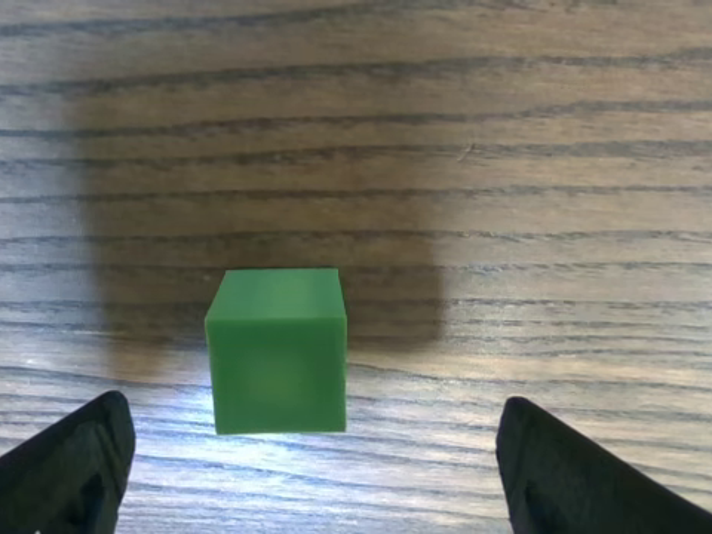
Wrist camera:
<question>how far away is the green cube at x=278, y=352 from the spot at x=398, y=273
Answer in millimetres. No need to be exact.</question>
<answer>39</answer>
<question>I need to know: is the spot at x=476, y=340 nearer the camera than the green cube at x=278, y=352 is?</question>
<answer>no</answer>
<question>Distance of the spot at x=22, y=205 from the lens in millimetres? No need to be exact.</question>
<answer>103</answer>
